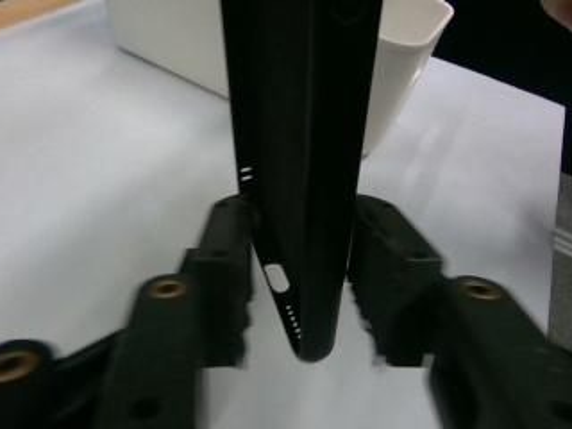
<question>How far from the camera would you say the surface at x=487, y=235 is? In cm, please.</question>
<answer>27.3</answer>
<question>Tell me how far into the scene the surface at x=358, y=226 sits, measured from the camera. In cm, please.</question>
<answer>9.3</answer>
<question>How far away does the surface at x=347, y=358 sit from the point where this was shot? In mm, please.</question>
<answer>198</answer>
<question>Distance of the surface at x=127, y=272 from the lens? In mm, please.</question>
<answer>208</answer>
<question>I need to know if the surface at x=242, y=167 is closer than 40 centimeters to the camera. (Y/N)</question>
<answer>Y.</answer>
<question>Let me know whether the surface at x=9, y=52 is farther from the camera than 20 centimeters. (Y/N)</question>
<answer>Y.</answer>
